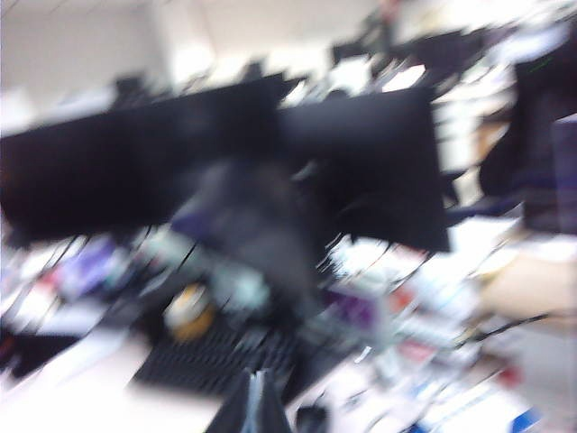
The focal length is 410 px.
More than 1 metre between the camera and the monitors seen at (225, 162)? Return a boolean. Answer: False
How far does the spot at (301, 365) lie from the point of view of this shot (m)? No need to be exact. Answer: That's 0.8 metres.
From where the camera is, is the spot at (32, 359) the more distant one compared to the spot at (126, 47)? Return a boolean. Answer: False
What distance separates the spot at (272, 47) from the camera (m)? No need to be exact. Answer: Roughly 4.3 metres.
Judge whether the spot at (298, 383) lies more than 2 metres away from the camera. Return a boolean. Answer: False
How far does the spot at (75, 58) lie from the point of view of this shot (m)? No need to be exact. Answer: Around 4.0 metres.
